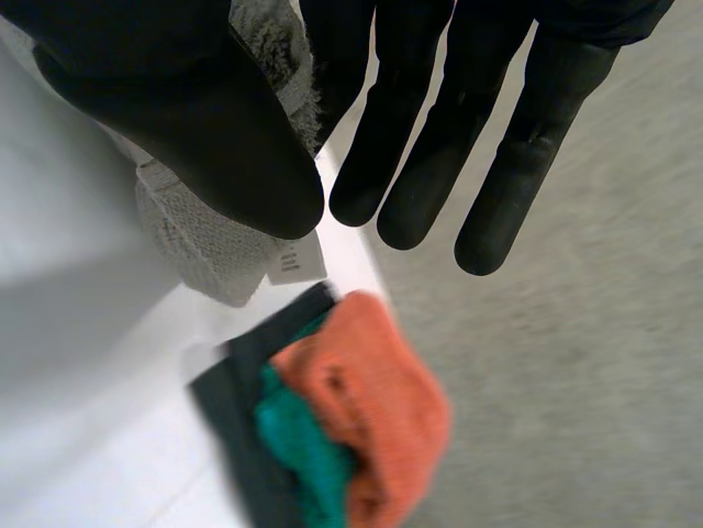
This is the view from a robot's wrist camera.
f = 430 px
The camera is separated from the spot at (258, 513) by 0.371 meters.
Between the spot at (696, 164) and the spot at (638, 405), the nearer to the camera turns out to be the spot at (696, 164).
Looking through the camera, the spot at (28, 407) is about 0.271 meters away.
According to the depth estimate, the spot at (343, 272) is 0.672 meters from the camera.
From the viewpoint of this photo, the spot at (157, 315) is 0.369 meters away.
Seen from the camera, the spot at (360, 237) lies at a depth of 0.772 meters.
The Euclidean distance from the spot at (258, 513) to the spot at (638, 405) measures 0.604 meters.
